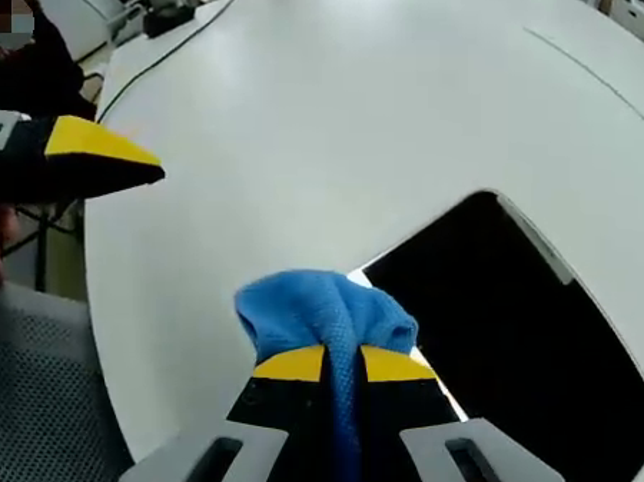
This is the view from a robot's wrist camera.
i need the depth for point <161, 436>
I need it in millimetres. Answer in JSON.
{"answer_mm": 124}
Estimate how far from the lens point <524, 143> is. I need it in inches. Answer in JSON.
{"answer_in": 7.3}
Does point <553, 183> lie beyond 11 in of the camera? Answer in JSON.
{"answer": false}
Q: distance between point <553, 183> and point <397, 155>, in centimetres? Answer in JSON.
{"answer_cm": 11.8}
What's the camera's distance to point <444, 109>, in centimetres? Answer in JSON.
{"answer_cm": 20.8}
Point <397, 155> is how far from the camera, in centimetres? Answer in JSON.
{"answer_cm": 19.1}
